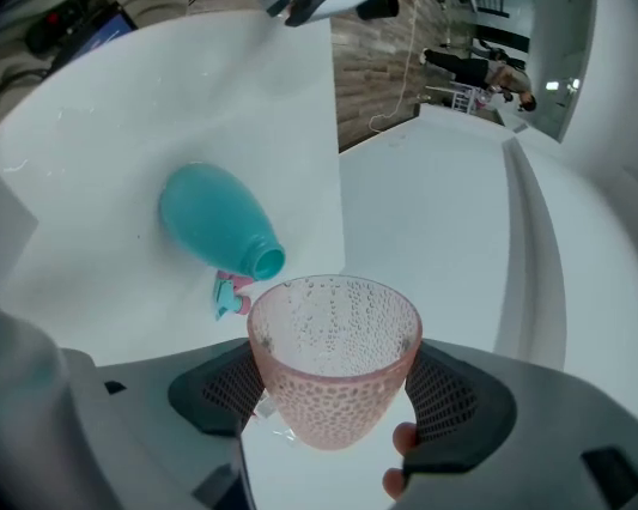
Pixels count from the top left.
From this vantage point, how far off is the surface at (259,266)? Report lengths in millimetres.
The surface at (259,266) has a depth from the camera of 116 millimetres.

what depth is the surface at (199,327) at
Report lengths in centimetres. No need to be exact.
The estimated depth of the surface at (199,327) from the camera is 26 centimetres.

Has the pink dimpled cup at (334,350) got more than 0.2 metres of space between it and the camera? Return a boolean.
false

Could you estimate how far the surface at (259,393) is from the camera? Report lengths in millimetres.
The depth of the surface at (259,393) is 79 millimetres.

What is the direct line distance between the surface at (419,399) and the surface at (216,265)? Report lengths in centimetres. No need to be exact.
The estimated distance from the surface at (216,265) to the surface at (419,399) is 14 centimetres.

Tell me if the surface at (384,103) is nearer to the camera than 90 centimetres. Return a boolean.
false

